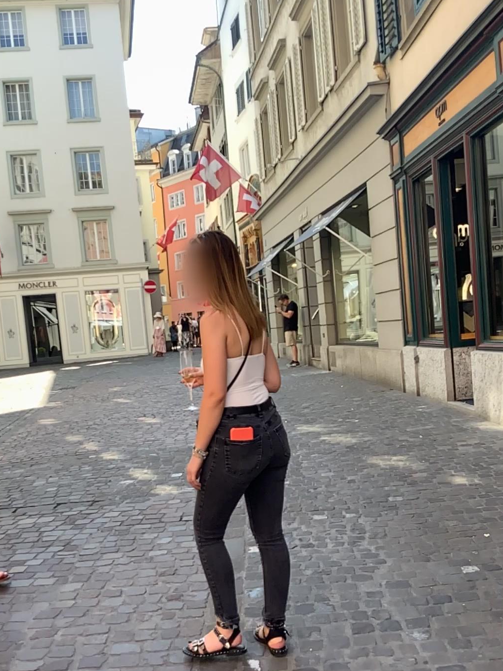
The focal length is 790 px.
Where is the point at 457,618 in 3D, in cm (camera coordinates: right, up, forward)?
(80, -110, 300)

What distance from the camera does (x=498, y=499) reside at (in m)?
4.58

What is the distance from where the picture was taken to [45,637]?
3.17 m

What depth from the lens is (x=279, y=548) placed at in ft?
9.52

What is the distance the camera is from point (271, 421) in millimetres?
2864

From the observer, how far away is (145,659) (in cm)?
289

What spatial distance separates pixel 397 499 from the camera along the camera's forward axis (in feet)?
15.8

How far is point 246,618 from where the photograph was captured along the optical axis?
3166 mm

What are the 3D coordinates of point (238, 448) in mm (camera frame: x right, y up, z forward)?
(-46, -396, 2763)

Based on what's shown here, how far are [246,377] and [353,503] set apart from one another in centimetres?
234

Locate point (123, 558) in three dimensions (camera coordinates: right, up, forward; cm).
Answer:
(-67, -116, 407)

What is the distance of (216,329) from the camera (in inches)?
112

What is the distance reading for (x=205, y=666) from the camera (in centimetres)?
279
